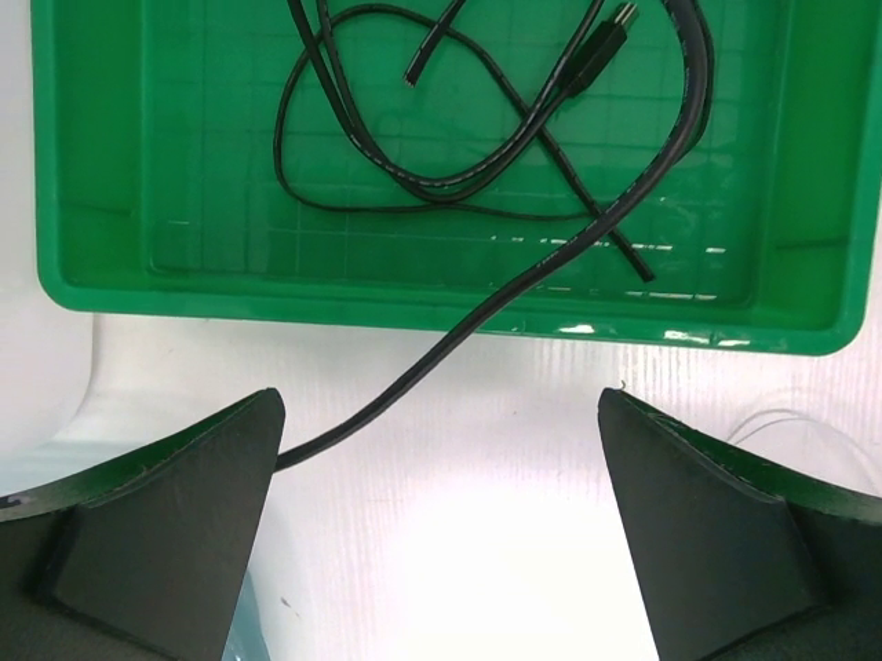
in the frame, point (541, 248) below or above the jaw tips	above
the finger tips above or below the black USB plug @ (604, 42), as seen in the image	below
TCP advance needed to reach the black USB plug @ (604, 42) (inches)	8.0
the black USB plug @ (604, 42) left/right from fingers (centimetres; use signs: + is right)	8.2
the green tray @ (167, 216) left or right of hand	left
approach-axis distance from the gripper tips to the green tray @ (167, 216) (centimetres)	16.3
